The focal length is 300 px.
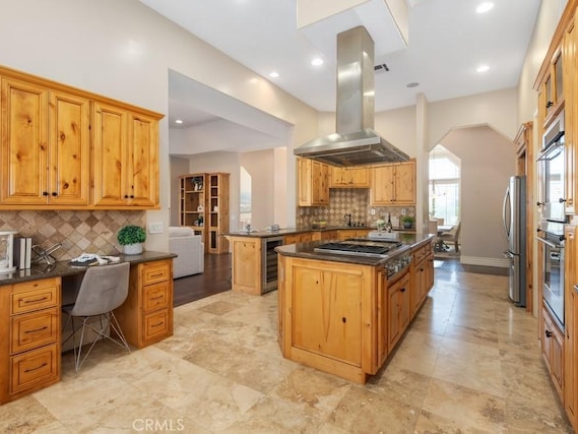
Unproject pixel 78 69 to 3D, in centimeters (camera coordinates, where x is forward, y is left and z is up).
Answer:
(267, 190, 133)

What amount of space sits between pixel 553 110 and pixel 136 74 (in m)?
3.64

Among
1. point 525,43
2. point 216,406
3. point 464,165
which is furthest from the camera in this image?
point 464,165

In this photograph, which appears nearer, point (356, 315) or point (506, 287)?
point (356, 315)

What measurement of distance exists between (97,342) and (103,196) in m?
1.45

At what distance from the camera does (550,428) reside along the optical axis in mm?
1861

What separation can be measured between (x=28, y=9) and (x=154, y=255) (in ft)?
7.44

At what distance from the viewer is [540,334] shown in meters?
2.62

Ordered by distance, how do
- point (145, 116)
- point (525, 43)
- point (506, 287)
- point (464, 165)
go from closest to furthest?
point (145, 116), point (525, 43), point (506, 287), point (464, 165)

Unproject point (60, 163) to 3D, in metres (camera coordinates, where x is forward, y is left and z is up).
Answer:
(2.34, 1.81, 0.43)

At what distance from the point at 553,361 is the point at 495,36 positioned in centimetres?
375

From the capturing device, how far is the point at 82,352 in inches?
107

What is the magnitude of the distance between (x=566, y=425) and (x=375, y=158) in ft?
8.18

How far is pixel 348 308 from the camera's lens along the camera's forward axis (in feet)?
7.54

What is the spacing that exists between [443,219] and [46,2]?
11.9 metres

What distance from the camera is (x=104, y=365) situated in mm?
2465

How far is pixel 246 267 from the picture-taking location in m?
4.79

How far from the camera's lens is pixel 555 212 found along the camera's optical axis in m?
2.21

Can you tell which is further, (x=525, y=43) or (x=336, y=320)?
(x=525, y=43)

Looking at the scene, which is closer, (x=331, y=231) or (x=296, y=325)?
(x=296, y=325)

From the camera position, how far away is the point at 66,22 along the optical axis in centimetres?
259

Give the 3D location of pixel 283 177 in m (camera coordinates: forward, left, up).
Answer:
(8.94, 0.16, 1.17)

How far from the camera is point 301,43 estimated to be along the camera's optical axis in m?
3.95
